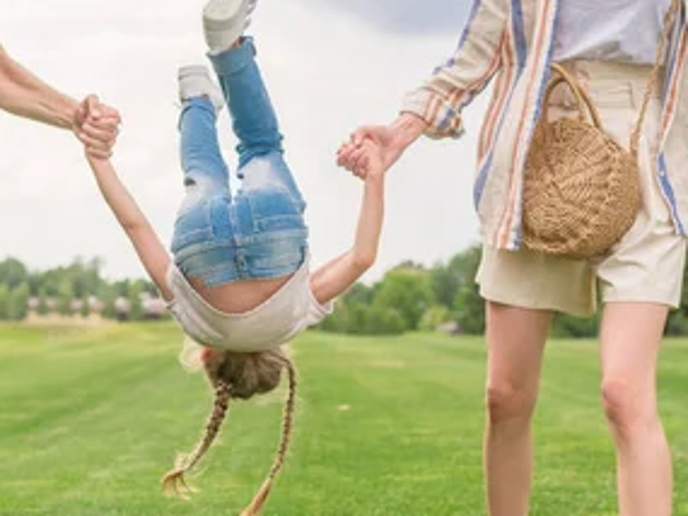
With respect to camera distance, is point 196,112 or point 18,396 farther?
point 18,396

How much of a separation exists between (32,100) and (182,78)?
49 centimetres

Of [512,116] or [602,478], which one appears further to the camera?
[602,478]

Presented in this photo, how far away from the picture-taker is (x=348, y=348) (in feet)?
130

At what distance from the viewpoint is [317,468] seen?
1127 cm

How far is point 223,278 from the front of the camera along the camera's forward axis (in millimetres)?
4314

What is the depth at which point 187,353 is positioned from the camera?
190 inches

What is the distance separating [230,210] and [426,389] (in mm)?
17976

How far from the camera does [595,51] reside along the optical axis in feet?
14.9

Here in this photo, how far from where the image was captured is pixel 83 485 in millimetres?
10373

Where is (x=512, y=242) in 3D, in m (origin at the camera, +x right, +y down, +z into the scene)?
(0.51, -0.05, 4.57)

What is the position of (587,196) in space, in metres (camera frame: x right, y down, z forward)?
(0.70, -0.18, 4.39)

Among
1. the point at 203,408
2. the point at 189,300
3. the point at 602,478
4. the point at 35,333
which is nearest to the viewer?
the point at 189,300

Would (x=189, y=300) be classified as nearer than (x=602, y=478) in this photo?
Yes

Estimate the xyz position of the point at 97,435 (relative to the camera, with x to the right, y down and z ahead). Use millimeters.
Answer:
(-2621, 1894, 15755)

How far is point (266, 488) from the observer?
15.2ft

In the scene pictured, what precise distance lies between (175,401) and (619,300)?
17.0 m

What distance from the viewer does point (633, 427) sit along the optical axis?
173 inches

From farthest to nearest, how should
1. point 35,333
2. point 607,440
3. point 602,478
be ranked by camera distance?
point 35,333
point 607,440
point 602,478

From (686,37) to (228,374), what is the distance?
1.71 m

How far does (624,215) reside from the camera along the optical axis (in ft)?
14.4

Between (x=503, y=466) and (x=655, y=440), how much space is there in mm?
716

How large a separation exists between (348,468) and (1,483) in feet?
8.55
